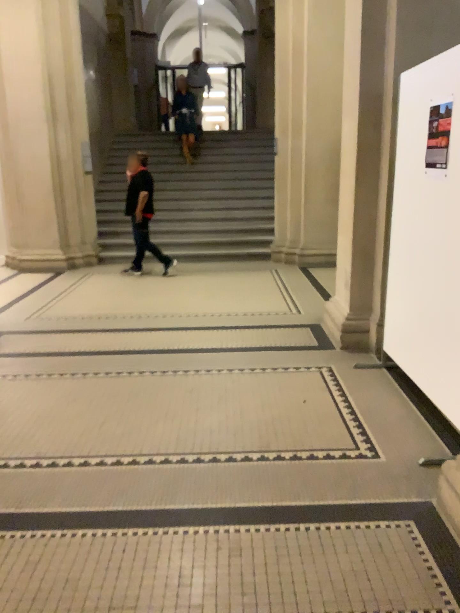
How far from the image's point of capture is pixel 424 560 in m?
1.85

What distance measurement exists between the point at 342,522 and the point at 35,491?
1.35 metres

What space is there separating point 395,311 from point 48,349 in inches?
105

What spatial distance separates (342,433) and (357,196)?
1.92 m

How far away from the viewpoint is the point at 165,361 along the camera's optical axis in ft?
12.7

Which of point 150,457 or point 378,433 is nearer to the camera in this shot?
point 150,457

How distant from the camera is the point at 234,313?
16.2 ft

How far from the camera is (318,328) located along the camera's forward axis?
4516 mm

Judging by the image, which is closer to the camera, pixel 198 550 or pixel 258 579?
pixel 258 579

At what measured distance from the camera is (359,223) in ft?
12.8

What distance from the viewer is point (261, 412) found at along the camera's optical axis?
3.04 metres

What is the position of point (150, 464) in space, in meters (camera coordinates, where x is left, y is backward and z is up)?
(0.38, -2.49, -0.80)

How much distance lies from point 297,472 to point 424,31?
2936mm

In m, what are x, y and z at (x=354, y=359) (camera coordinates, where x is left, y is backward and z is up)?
(-0.93, -3.80, -0.44)

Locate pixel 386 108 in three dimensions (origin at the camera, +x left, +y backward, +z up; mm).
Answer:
(-1074, -3506, 1316)

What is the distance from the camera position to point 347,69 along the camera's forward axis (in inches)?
146

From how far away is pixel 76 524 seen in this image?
210 cm

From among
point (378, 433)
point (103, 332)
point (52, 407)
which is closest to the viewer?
point (378, 433)

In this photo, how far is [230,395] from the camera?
329 cm

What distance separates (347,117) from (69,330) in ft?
9.56

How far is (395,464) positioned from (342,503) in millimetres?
415

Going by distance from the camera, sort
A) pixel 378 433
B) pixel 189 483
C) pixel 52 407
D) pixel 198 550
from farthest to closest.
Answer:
pixel 52 407 > pixel 378 433 > pixel 189 483 > pixel 198 550

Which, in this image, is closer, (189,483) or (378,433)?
(189,483)
